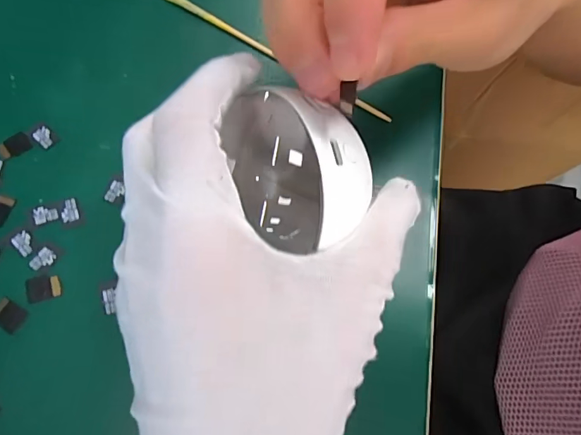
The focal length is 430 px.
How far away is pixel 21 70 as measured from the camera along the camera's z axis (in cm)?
22.1

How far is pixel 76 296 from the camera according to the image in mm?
192

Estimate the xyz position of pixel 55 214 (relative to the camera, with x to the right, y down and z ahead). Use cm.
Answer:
(-11.5, -0.1, 20.1)

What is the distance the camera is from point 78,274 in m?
0.195

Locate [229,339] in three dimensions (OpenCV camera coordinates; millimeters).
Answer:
(-18, 34, 122)

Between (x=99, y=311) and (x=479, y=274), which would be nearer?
(x=99, y=311)

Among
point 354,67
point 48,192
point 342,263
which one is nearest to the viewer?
point 354,67

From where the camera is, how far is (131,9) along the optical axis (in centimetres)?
24.2

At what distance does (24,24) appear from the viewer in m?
0.231

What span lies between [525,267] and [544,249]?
2.2 cm

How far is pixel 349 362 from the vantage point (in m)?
0.139

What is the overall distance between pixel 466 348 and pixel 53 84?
1.251ft

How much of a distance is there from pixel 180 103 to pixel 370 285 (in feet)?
0.285

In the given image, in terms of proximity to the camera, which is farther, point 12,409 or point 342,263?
point 12,409

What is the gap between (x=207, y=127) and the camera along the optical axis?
5.21 inches

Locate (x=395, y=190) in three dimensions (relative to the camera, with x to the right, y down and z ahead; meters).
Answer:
(0.040, -0.011, 0.169)

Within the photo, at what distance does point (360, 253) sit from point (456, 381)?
294mm

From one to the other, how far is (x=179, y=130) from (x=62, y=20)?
16.7cm

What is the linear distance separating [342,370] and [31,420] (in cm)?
13.6

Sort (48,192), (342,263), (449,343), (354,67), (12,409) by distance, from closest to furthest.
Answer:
(354,67) → (342,263) → (12,409) → (48,192) → (449,343)

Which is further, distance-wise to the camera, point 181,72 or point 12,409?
point 181,72

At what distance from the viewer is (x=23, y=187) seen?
0.201m

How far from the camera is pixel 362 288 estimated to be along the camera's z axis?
0.145 meters
